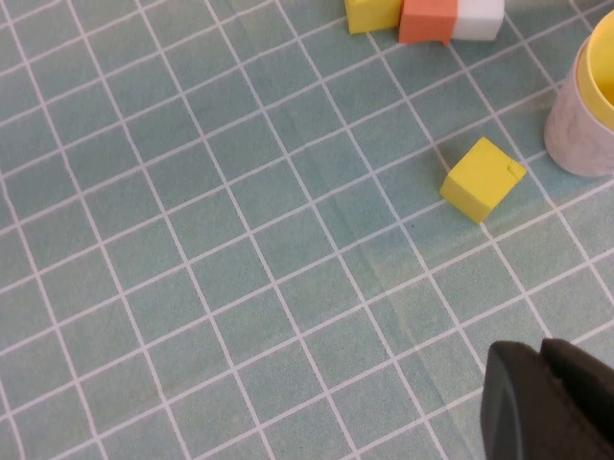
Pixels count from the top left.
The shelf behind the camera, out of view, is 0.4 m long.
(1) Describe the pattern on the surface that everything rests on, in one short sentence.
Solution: It has a grid of pale lines on a grey-green background.
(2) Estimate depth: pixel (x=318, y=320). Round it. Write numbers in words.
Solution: thirty-nine centimetres
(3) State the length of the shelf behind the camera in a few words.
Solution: 0.4 m
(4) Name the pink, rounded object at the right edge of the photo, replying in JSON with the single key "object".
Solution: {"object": "cup"}
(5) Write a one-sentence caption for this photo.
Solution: Colorful items are spread over a flat surface as a dark gripper reaches in from the corner.
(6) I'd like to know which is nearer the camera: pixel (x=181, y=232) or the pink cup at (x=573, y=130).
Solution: the pink cup at (x=573, y=130)
